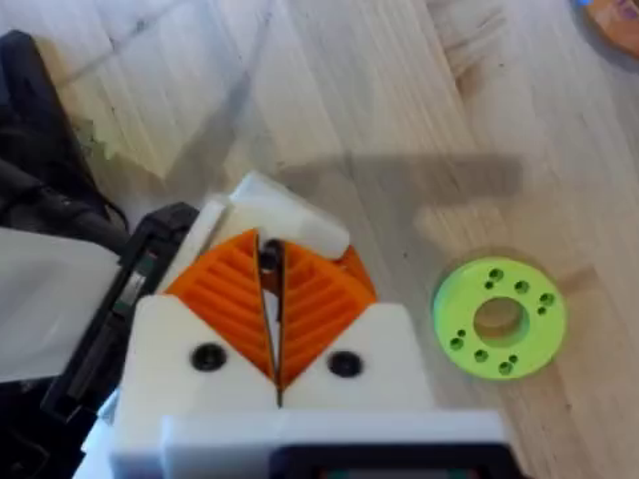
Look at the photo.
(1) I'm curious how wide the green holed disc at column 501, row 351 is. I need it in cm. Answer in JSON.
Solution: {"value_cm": 8.9}
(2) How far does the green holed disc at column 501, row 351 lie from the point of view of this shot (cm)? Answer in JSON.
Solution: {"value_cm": 34.9}
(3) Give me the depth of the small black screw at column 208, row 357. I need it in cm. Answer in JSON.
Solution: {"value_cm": 13.9}
